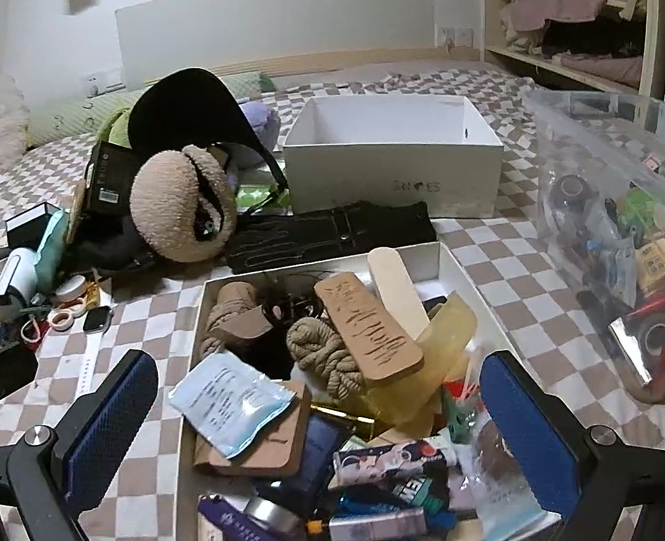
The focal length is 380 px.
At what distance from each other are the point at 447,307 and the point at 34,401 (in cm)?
43.9

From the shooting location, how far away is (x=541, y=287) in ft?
1.333

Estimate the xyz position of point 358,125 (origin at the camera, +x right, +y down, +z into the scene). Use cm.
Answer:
(5.1, -27.9, 70.2)

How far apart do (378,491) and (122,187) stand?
48.3cm

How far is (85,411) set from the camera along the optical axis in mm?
74

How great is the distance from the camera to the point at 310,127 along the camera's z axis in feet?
2.182

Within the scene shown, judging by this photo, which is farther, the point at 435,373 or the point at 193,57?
the point at 193,57

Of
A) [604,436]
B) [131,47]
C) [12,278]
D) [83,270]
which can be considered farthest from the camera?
[131,47]

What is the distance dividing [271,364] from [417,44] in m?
1.370

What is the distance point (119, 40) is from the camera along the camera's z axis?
997mm

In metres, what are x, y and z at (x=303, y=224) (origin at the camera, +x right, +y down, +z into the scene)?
(-0.039, -0.062, 0.506)

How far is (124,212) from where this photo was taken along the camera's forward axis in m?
0.472

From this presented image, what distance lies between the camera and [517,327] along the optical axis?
0.365 meters

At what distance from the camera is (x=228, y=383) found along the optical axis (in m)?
0.269

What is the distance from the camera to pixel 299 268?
409 millimetres

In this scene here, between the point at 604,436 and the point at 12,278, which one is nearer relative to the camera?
the point at 604,436

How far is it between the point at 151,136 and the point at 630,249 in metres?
0.588

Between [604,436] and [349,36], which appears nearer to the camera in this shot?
[604,436]

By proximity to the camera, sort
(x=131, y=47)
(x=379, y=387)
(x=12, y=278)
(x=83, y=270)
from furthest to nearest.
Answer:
(x=131, y=47)
(x=83, y=270)
(x=12, y=278)
(x=379, y=387)

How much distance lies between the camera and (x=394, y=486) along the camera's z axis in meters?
0.220

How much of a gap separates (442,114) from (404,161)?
26.9 centimetres

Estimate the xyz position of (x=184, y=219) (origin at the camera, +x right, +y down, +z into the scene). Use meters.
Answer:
(-0.179, -0.060, 0.437)

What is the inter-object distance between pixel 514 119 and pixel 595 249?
0.615 metres
